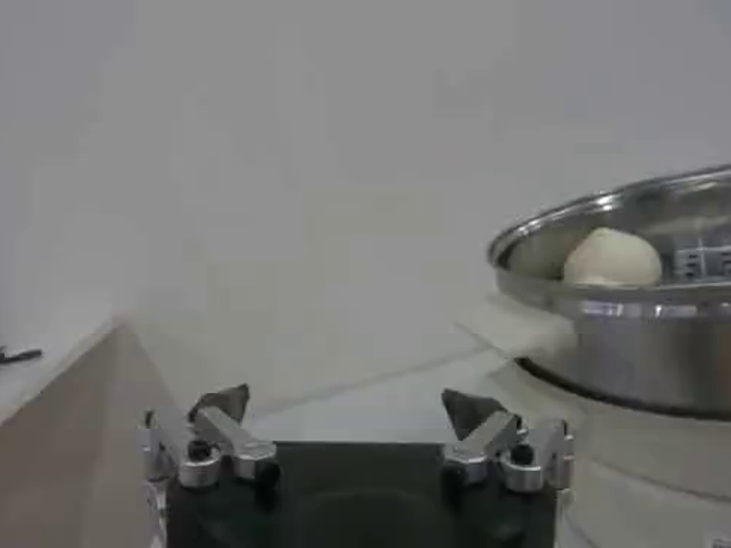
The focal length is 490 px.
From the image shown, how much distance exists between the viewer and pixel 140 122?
626mm

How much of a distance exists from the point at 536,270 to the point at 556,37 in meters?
0.346

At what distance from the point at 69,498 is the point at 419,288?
0.646m

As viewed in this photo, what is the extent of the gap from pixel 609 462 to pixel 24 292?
2.412ft

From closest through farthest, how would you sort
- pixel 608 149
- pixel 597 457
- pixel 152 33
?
1. pixel 597 457
2. pixel 152 33
3. pixel 608 149

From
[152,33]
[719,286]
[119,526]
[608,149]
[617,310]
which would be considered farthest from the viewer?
[119,526]

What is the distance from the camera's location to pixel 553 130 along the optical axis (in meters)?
0.660

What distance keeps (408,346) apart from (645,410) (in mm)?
444

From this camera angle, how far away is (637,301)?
27.6cm

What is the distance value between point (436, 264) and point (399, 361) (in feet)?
0.504

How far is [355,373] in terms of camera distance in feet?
2.399

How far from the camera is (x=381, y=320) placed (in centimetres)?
71.4

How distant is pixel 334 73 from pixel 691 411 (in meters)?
0.528

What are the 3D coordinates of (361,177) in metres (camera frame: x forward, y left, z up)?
(0.663, 0.007, 0.129)

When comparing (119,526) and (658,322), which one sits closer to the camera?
(658,322)

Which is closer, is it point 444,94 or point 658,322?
point 658,322

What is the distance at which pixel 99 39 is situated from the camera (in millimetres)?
599

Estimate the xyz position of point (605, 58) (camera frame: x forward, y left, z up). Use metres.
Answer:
(0.640, -0.299, 0.270)

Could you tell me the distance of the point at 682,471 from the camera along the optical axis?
0.301m

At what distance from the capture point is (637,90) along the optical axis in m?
0.650

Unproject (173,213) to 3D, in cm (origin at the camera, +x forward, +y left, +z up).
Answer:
(65.7, 26.5, 8.3)

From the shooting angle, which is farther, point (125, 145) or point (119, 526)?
point (119, 526)

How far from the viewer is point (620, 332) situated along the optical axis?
0.945 ft
